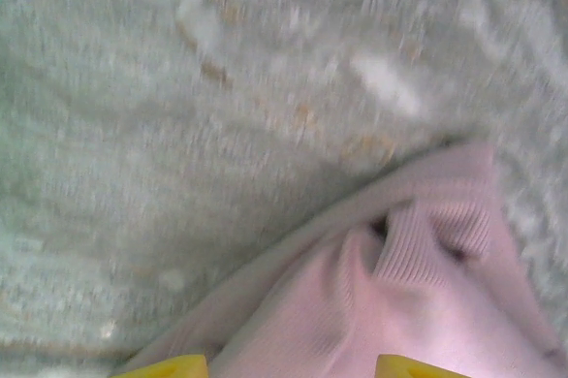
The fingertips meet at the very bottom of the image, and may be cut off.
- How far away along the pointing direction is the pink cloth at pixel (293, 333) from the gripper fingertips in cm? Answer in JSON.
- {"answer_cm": 4.4}
